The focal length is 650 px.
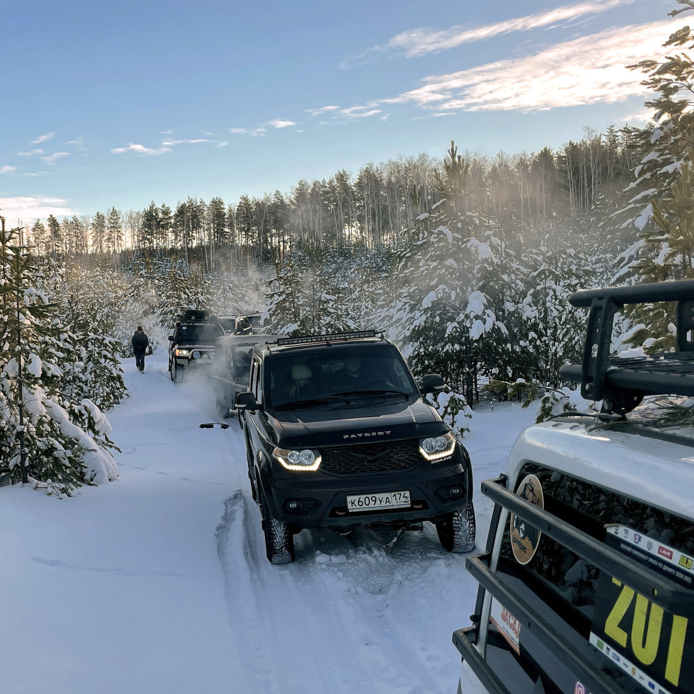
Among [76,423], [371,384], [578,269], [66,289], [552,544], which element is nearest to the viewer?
[552,544]

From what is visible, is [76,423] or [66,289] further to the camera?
[66,289]

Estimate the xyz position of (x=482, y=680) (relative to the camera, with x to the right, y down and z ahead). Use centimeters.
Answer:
(41, 101, 201)

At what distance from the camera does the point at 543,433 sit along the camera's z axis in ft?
6.76

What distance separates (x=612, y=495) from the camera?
66.9 inches

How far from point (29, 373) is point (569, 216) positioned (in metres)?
67.0

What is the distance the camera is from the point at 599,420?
1974mm

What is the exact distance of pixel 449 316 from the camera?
624 inches

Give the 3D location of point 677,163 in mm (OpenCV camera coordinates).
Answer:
(6209, -3455, 12527)

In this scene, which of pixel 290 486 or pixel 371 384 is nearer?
pixel 290 486

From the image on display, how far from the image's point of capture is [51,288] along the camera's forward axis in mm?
33630

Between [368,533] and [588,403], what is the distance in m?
2.78

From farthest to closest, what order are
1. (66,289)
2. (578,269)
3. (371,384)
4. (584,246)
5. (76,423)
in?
(584,246) > (66,289) > (578,269) > (76,423) > (371,384)

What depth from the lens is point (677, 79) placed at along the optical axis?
40.1 feet

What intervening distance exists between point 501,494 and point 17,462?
25.0 feet

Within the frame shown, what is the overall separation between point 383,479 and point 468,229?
11304 mm

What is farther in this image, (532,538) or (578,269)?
(578,269)

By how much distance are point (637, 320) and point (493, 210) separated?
46.0 meters

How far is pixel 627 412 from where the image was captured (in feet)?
6.58

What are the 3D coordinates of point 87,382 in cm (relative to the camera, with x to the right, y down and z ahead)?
(-707, 96, 1754)

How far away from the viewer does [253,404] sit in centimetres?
732

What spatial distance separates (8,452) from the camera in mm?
8382

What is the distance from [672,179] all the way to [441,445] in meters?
9.99
